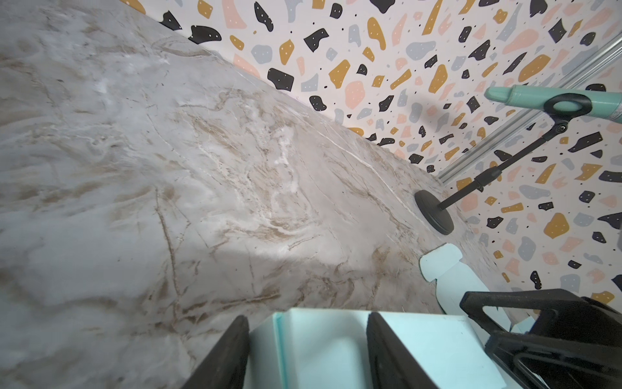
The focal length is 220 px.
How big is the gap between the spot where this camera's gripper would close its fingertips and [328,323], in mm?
12

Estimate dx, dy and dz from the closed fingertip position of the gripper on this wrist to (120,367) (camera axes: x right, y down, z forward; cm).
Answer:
(-10.4, 3.4, 2.8)

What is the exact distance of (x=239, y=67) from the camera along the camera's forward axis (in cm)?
42.8

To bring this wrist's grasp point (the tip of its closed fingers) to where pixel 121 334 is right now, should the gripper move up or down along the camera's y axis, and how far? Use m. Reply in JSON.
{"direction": "down", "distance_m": 0.021}

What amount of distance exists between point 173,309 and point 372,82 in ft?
1.771

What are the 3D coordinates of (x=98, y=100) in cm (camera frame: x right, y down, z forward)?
(-19.3, -9.1, 20.4)

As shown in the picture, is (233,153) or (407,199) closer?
(233,153)

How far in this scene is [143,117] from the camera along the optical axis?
220 millimetres

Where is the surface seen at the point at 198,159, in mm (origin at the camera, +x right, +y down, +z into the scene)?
(-114, -44, 230)

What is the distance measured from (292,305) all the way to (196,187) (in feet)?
0.453

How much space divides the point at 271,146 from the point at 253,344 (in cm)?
26.0

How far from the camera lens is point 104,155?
0.180 metres

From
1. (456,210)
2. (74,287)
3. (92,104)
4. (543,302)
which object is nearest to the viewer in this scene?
(74,287)

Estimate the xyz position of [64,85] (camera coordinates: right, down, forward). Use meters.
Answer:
(-0.214, -0.099, 0.194)

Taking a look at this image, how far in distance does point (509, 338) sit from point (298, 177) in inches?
9.85

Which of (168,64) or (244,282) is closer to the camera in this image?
(244,282)

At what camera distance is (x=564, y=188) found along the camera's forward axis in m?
0.573

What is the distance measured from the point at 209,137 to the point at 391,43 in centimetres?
42.0

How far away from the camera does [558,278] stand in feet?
1.798

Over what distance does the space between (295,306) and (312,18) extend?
44.5cm

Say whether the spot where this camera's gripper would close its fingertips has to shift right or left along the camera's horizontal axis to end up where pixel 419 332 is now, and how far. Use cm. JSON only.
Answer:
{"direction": "right", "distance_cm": 6.2}

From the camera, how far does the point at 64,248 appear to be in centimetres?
13.6

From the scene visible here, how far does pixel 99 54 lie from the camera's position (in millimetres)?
234

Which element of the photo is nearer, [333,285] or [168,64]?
[333,285]

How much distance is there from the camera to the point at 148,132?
0.704ft

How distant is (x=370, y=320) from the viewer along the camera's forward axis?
89mm

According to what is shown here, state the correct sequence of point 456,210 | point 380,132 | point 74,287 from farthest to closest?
point 456,210 > point 380,132 > point 74,287
